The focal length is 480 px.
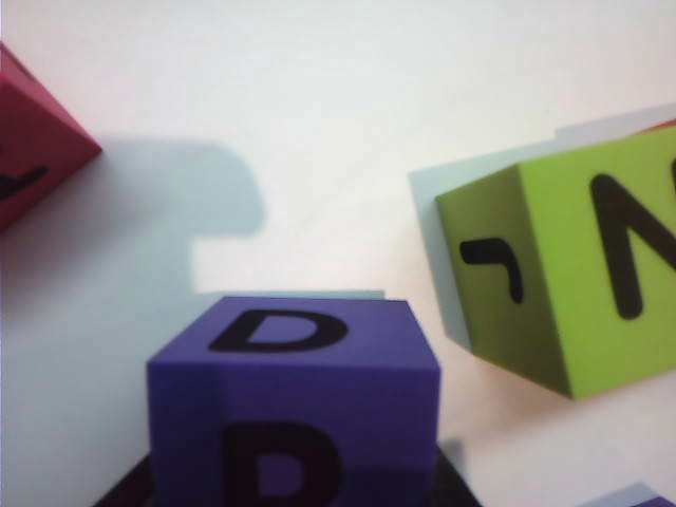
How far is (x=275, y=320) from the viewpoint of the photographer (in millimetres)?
104

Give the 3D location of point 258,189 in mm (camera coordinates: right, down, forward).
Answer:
(-26, -19, 139)

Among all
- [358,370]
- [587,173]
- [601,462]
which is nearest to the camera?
[358,370]

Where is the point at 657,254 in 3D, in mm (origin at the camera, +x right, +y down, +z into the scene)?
(65, 0, 100)

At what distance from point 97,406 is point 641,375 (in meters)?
0.134

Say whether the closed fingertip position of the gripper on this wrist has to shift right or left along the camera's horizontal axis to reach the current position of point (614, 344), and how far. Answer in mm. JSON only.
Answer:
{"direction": "right", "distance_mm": 64}

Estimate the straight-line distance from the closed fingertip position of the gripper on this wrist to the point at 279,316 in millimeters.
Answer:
28

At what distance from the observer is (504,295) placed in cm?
11.8

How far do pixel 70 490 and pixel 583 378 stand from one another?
0.133 metres

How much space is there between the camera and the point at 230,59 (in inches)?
5.44

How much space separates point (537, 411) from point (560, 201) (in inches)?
3.20

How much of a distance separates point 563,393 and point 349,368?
2.14 inches

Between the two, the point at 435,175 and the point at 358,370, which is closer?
the point at 358,370

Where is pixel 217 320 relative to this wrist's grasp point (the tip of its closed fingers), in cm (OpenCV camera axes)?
(-1.9, -2.4, 0.8)

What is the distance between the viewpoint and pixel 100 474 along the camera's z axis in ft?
0.430

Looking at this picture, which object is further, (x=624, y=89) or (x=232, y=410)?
(x=624, y=89)

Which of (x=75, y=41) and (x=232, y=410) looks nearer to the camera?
(x=232, y=410)

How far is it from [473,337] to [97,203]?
114 mm

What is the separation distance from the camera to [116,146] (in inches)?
5.24

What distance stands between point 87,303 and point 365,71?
0.103 metres

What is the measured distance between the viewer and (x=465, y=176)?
14.8 cm

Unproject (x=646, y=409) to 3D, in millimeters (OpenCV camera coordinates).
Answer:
(97, 50, 156)

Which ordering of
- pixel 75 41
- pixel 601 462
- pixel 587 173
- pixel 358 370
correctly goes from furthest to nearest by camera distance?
pixel 601 462, pixel 75 41, pixel 587 173, pixel 358 370

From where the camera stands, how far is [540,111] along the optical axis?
5.99 inches

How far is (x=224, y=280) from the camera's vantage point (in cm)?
13.7

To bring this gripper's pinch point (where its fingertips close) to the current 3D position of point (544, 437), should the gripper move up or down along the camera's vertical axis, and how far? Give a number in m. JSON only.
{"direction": "down", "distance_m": 0.019}

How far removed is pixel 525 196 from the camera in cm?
9.8
